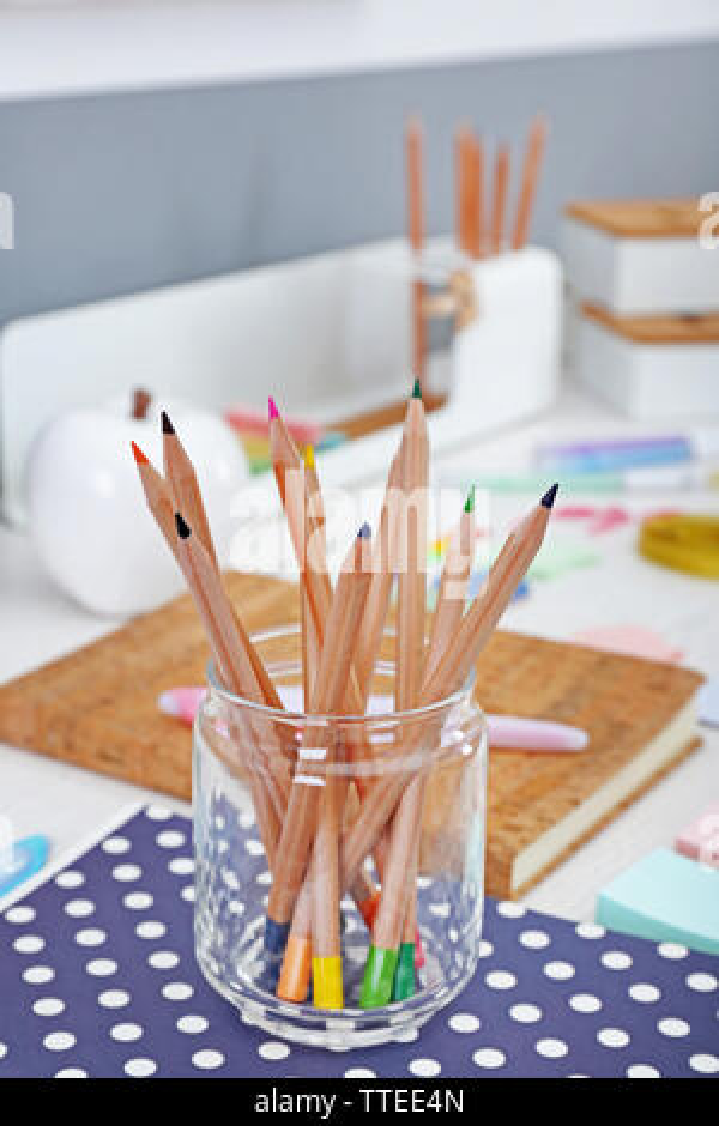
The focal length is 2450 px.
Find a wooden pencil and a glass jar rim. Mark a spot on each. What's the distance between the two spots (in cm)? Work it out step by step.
Wooden pencil: at (415, 789), depth ≈ 71.2 cm
Glass jar rim: at (339, 717), depth ≈ 69.5 cm
Gap across the image ≈ 3.1 cm
Depth gap = 71.2 - 69.5 = 1.7 cm
Distance = √(gap across the image² + depth gap²) = √(3.1² + 1.7²) = 3.5 cm
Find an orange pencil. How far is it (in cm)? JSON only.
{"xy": [530, 180], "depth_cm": 140.5}
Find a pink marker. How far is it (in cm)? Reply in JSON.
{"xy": [533, 734], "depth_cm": 88.7}
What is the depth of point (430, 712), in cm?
70.7
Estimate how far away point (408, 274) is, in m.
1.414
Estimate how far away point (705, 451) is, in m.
1.337
